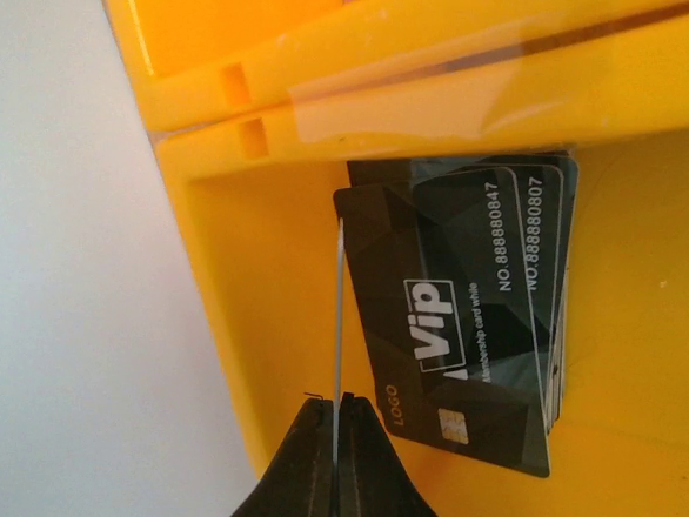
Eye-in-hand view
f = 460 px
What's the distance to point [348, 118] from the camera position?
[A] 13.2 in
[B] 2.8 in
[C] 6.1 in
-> B
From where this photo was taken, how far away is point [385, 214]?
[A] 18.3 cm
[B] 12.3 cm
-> B
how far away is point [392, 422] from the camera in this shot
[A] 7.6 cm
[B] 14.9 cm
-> B
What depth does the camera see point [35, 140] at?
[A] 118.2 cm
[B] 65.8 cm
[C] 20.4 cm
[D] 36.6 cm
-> C
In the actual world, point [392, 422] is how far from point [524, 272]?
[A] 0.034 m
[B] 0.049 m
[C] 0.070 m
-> C
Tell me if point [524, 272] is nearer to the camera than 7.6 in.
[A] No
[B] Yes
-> B
